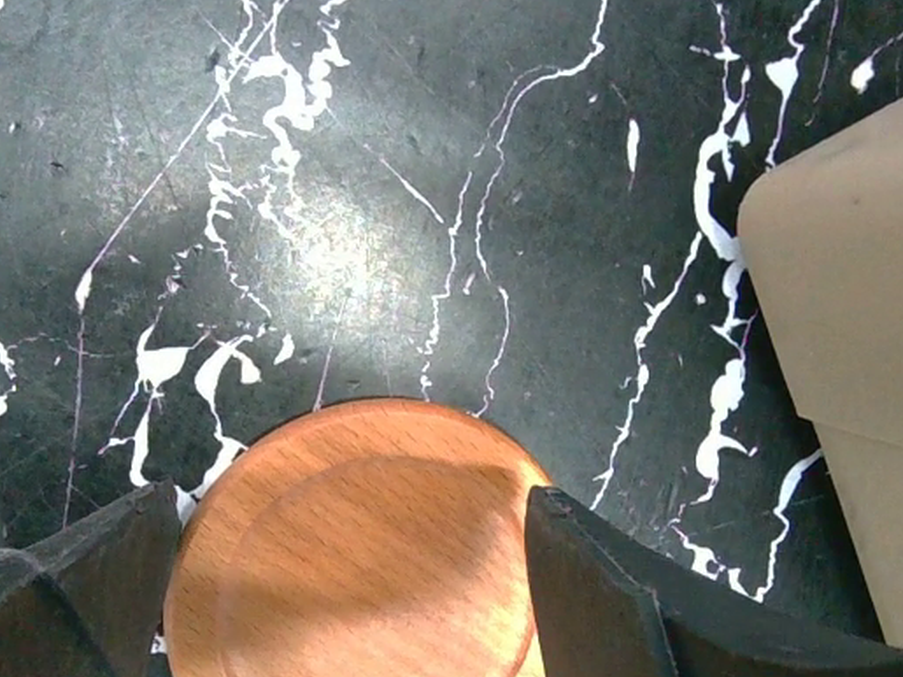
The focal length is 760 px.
* **end effector tip to the orange-brown wooden disc @ 349,614 distance:** 2.7 centimeters
